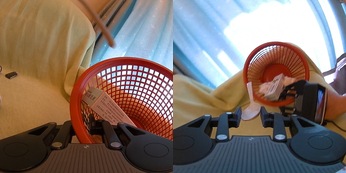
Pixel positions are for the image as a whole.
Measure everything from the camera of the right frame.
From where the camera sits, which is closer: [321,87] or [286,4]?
[321,87]

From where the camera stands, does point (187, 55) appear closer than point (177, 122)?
No

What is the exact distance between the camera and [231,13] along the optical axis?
17.13 inches

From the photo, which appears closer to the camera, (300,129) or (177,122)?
(300,129)

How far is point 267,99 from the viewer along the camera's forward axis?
30.3 centimetres

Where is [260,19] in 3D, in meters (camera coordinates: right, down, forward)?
(0.015, -0.386, 0.482)

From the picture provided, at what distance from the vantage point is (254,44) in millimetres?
569

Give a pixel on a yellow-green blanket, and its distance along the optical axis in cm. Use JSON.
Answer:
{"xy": [180, 98], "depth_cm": 33.4}

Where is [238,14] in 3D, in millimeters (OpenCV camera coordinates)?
(-109, -411, 446)

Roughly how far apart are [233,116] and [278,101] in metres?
0.212

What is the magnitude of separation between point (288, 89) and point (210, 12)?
1.876 ft

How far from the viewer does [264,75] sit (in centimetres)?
47.1

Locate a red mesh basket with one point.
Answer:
[275, 56]

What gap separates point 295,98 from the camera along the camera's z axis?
0.261 metres

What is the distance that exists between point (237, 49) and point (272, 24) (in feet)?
0.857

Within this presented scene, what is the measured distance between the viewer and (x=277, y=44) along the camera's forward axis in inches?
11.41

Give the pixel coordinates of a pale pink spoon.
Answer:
[251, 102]

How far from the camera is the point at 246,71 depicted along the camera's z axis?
312mm

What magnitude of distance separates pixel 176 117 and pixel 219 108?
270 mm

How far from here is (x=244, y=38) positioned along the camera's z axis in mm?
539
